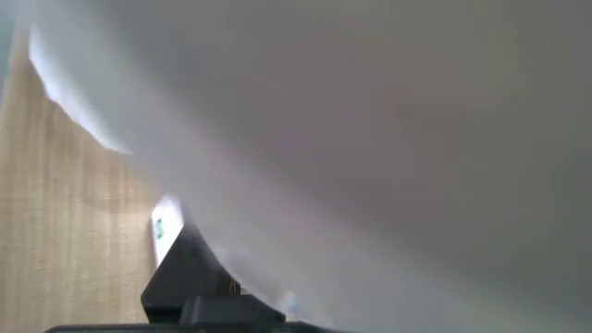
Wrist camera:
The estimated distance from the surface at (130, 216) to the surface at (92, 151) is 8 centimetres.
Of the pair the surface at (62, 225) and the surface at (96, 150), the one farther out is the surface at (96, 150).
From the lens, the surface at (27, 316) is about 22 centimetres away.
The depth of the surface at (53, 301) is 23 centimetres.
The depth of the surface at (92, 151) is 30 centimetres.
The estimated depth of the surface at (130, 216) from the camera is 29 centimetres.
